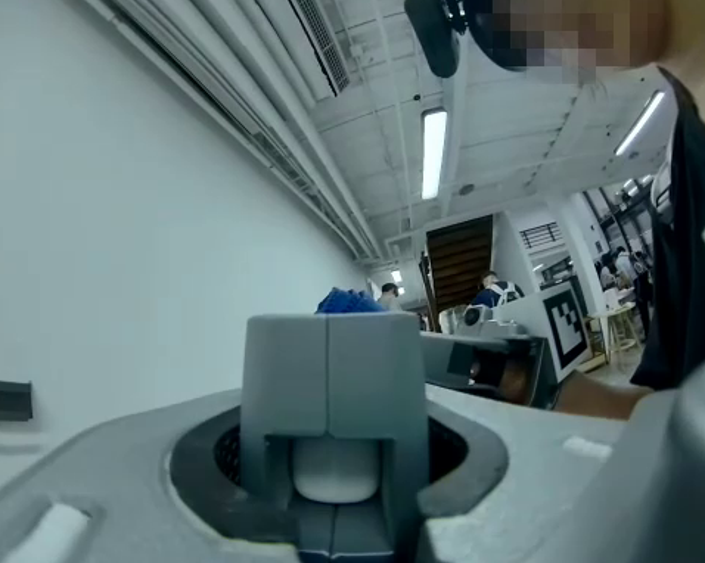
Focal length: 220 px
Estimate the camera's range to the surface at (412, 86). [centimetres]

It's about 138.4 centimetres away.

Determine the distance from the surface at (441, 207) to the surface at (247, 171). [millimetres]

Straight line: 2684 millimetres.

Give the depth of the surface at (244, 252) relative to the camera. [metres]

I'd say 1.216 metres.

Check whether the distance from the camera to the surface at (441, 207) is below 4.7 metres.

Yes

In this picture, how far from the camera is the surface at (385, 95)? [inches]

56.9 inches, roughly.

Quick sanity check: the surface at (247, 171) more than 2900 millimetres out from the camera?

No

